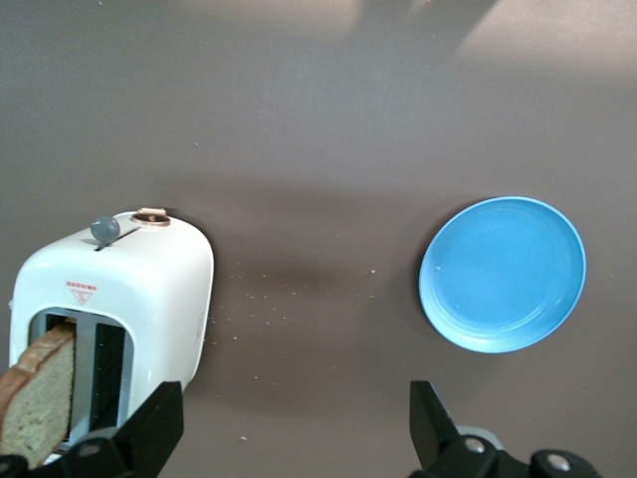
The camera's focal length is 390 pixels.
Someone wants to drag the blue plate near (x=503, y=274) to the toaster. Do they drag it right or left in the picture?
Left
compared to the toaster, is the blue plate near (x=503, y=274) farther from or closer to the camera?
Farther
